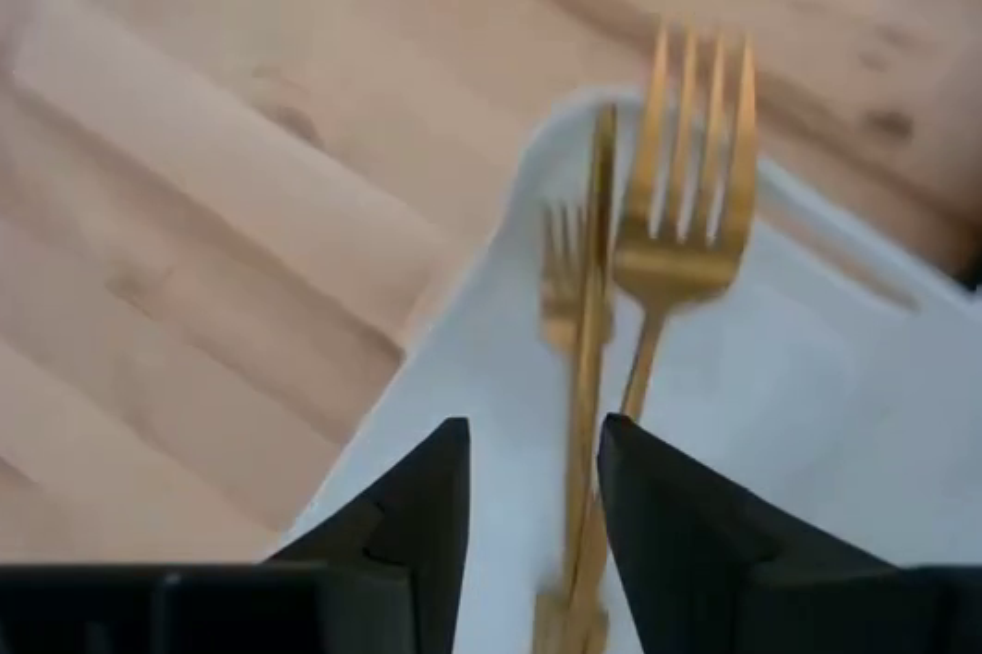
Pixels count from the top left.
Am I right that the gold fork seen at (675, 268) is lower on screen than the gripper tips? No.
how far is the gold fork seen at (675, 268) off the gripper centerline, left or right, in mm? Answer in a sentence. Lining my fingers up with the gold fork seen at (675, 268) takes a sideways move of 32 millimeters to the right.
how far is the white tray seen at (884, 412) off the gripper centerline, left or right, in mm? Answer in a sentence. Lining my fingers up with the white tray seen at (884, 412) takes a sideways move of 123 millimeters to the right.
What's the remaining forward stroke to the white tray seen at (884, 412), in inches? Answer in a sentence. Ignoring sideways offset, the white tray seen at (884, 412) is ahead of the fingertips along the approach axis by 3.2 inches.
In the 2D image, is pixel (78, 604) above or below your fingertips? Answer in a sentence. In the 2D image, pixel (78, 604) is below the fingertips.
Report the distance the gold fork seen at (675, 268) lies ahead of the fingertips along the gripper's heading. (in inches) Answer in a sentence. Along where the gripper points, the separation between its tips and the gold fork seen at (675, 268) is 1.4 inches.
